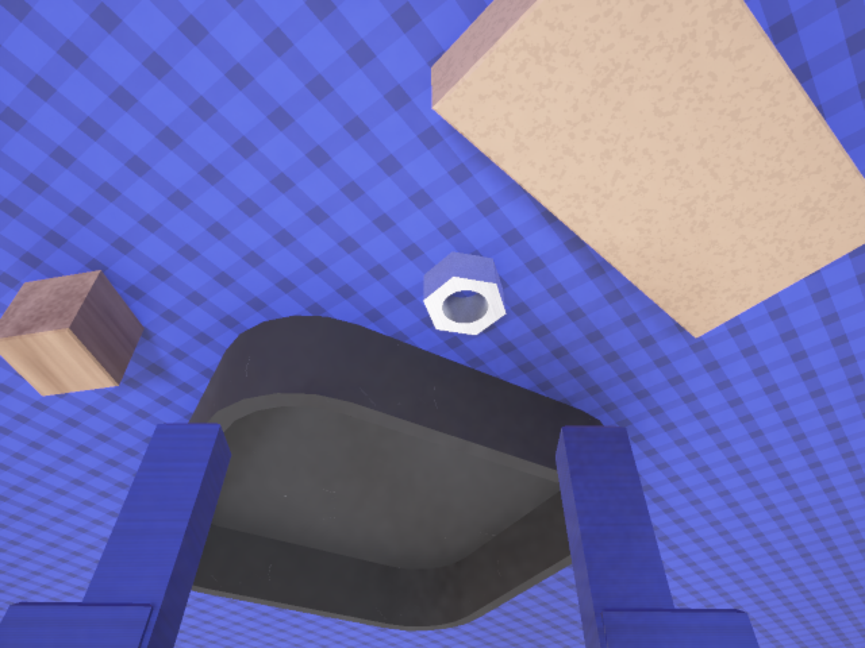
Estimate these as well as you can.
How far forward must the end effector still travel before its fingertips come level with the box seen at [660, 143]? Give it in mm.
68 millimeters.
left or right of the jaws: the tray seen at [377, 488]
Left.
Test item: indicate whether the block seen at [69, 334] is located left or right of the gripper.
Left.
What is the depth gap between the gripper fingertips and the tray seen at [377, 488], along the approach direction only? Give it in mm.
100 millimeters.
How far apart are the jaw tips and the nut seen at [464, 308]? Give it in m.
0.102 meters.
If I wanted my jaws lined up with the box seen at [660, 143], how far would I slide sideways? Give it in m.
Right 0.066 meters.
